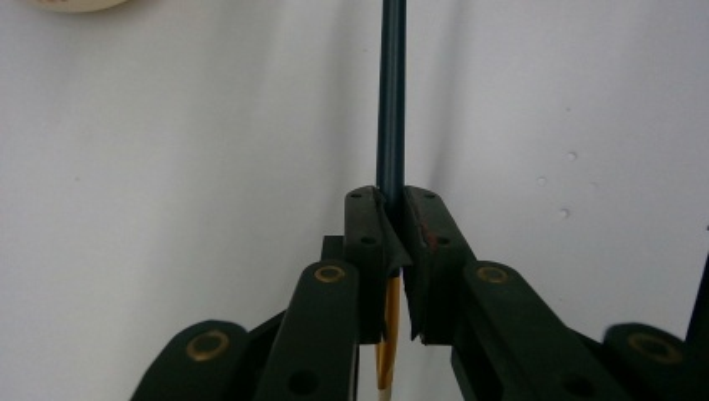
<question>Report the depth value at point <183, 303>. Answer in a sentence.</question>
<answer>From the look of it, point <183, 303> is 6.2 inches from the camera.</answer>
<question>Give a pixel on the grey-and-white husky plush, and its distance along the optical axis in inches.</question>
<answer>There isn't a grey-and-white husky plush in this view.</answer>
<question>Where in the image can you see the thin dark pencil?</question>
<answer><390, 92></answer>
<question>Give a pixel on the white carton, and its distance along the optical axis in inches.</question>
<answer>There isn't a white carton in this view.</answer>
